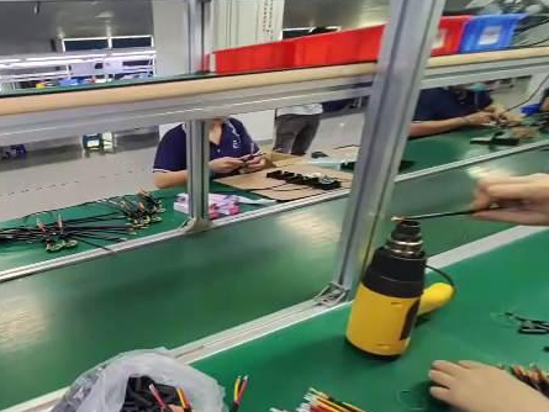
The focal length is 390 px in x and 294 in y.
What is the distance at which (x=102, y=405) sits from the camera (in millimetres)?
378

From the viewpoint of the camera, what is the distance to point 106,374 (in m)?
0.397

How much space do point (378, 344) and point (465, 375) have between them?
0.096 meters

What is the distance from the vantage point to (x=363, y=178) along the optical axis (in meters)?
0.701

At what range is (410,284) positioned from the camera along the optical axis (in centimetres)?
61.0

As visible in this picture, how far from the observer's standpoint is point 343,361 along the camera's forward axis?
676 mm

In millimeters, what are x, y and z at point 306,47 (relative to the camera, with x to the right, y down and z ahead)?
(41, -346, 730)

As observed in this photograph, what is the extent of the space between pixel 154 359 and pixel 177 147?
3.815 ft

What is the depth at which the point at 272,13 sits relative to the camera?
447.8 cm

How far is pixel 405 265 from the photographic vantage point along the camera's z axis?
601mm

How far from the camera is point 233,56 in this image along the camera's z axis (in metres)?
0.845

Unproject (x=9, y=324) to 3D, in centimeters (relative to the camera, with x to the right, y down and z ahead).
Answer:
(-51.3, 32.6, 66.3)

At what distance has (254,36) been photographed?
16.101 feet

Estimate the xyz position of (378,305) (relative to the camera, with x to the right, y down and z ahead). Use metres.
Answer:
(0.124, 0.176, 0.619)
